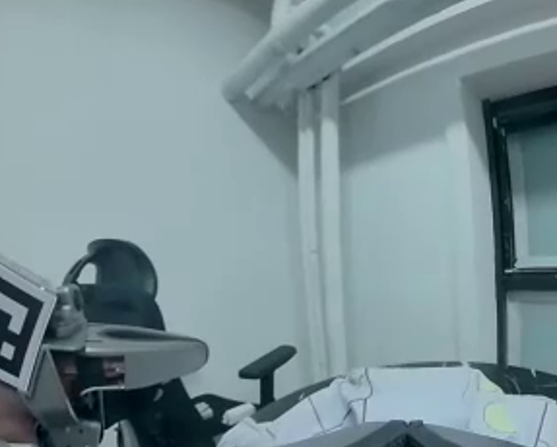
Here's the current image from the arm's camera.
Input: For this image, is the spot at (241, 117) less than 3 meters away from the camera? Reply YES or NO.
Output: YES.
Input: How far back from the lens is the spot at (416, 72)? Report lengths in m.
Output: 1.23
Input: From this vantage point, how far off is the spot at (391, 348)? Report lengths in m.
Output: 1.26
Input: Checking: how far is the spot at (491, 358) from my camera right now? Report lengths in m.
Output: 0.94
